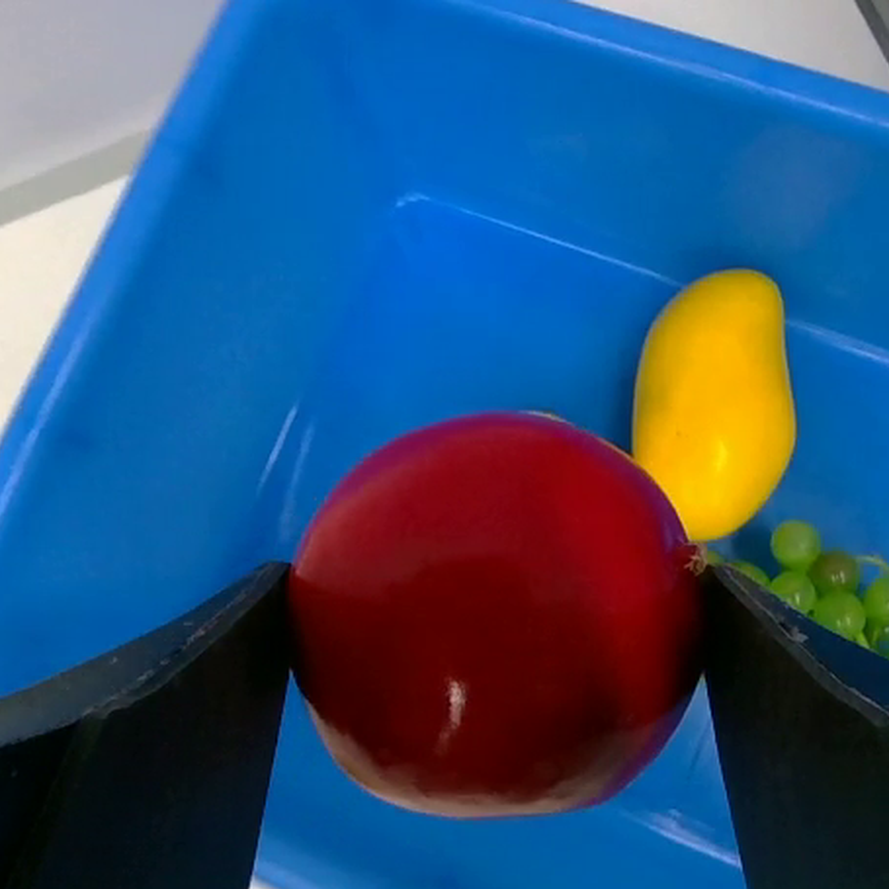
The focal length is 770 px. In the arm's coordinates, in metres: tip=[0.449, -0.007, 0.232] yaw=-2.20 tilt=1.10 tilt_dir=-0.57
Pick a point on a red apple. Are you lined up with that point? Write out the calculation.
Red apple: pixel (495, 581)
Spot straight below the gripper: (500, 579)
Error right in the image ≈ 0.004 m
Error up in the image ≈ -0.003 m
Image right, in the arm's axes = (cos(yaw), sin(yaw)) = (cos(-2.20), sin(-2.20)) = (-0.589, -0.808)
Image up, in the arm's axes = (-sin(yaw), cos(yaw)) = (0.808, -0.589)
Move = error right × image right + error up × image up = 0.004 × (-0.589, -0.808) + (-0.003) × (0.808, -0.589) = (-0.005, -0.001) m
Goal = tip + move = (0.449, -0.007) + (-0.005, -0.001) = (0.444, -0.008) m
Length of the move = √((-0.005)² + (-0.001)²) = 0.005 m
Lined up (within 0.02 m)? 0.005 < 0.02, so yes
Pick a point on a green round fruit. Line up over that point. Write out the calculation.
Green round fruit: pixel (796, 542)
Spot straight below the gripper: (500, 579)
Error right in the image ≈ 0.096 m
Error up in the image ≈ 0.029 m
Image right, in the arm's axes = (cos(yaw), sin(yaw)) = (cos(-2.20), sin(-2.20)) = (-0.589, -0.808)
Image up, in the arm's axes = (-sin(yaw), cos(yaw)) = (0.808, -0.589)
Move = error right × image right + error up × image up = 0.096 × (-0.589, -0.808) + 0.029 × (0.808, -0.589) = (-0.033, -0.095) m
Goal = tip + move = (0.449, -0.007) + (-0.033, -0.095) = (0.416, -0.102) m
Length of the move = √((-0.033)² + (-0.095)²) = 0.101 m
Already lined up (within 0.02 m)? 0.101 ≥ 0.02, so no
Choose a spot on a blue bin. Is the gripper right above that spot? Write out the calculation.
Blue bin: pixel (409, 213)
Spot straight below the gripper: (500, 579)
Error right in the image ≈ -0.074 m
Error up in the image ≈ 0.204 m
Image right, in the arm's axes = (cos(yaw), sin(yaw)) = (cos(-2.20), sin(-2.20)) = (-0.589, -0.808)
Image up, in the arm's axes = (-sin(yaw), cos(yaw)) = (0.808, -0.589)
Move = error right × image right + error up × image up = -0.074 × (-0.589, -0.808) + 0.204 × (0.808, -0.589) = (0.208, -0.060) m
Goal = tip + move = (0.449, -0.007) + (0.208, -0.060) = (0.657, -0.067) m
Length of the move = √(0.208² + (-0.060)²) = 0.216 m
Lined up (within 0.02 m)? 0.216 ≥ 0.02, so no
